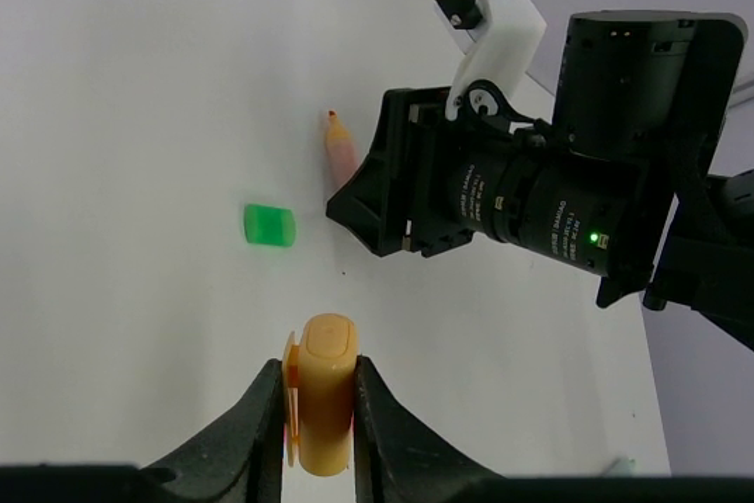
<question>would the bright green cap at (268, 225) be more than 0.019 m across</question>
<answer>yes</answer>
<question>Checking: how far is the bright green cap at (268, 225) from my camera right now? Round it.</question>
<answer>36 cm</answer>
